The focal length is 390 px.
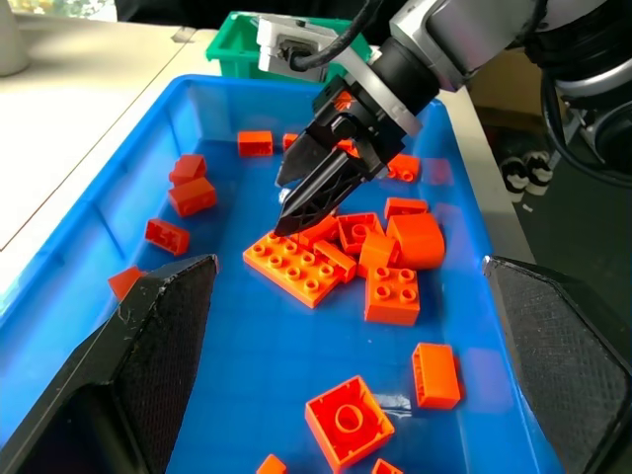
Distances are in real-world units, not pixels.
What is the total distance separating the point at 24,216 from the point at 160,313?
11.15 inches

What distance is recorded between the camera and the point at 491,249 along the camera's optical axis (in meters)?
0.210

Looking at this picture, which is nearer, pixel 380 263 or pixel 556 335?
pixel 556 335

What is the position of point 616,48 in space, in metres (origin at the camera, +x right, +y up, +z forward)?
(0.165, 0.105, 0.211)

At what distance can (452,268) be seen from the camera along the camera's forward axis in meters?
0.236

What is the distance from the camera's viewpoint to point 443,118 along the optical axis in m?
0.311

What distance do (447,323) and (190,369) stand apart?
0.607ft

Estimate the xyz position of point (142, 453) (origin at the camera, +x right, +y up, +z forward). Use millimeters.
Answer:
(-28, -35, 62)

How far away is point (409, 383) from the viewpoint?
208mm

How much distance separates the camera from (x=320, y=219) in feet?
0.795

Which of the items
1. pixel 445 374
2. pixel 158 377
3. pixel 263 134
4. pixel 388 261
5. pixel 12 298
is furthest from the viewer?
pixel 263 134

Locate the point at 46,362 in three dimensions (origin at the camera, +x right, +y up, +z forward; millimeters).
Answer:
(-126, -58, 179)

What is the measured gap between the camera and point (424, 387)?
19.4 cm

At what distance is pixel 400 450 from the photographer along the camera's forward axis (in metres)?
0.185

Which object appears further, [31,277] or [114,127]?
[114,127]

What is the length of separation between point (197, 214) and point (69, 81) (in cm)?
30.3

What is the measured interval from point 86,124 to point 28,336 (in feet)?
0.899

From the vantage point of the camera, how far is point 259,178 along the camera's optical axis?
32.2cm

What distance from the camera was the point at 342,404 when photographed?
0.182 m

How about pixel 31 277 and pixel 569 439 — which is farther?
pixel 31 277

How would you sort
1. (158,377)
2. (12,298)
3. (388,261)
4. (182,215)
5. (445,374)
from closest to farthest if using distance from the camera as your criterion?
(158,377) < (12,298) < (445,374) < (388,261) < (182,215)

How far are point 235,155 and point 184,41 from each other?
1.040 ft

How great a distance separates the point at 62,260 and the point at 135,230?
68 mm
